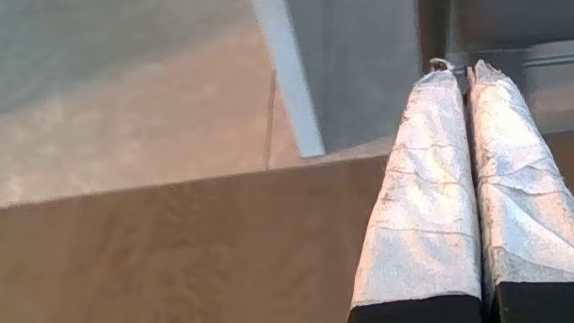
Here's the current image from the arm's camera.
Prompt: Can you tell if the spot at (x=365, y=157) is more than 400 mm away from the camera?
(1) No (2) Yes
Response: 2

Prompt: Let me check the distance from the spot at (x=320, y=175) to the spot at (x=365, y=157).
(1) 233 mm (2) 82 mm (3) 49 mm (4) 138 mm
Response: 2

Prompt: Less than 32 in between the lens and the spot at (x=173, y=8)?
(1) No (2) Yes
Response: 1

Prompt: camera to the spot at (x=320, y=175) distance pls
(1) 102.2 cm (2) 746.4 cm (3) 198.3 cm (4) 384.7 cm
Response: 1

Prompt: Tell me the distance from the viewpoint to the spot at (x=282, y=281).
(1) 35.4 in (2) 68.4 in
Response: 1

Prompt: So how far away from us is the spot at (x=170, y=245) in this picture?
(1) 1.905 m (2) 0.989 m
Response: 2

